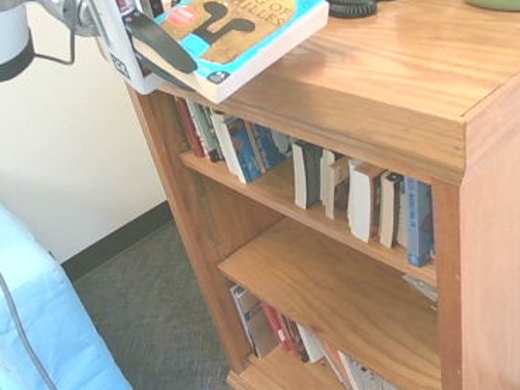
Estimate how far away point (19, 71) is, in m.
0.690
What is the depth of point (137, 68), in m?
0.670
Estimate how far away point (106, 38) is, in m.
0.673
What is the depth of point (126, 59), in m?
0.665
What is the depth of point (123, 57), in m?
0.666
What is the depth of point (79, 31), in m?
0.667
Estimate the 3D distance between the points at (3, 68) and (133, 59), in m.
0.165
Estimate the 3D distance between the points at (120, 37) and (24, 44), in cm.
15.1
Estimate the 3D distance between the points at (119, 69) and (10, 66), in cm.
12.6
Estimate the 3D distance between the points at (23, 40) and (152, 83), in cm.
16.2
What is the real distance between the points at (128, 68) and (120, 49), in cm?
3.0
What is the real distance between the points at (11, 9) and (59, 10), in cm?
5.7
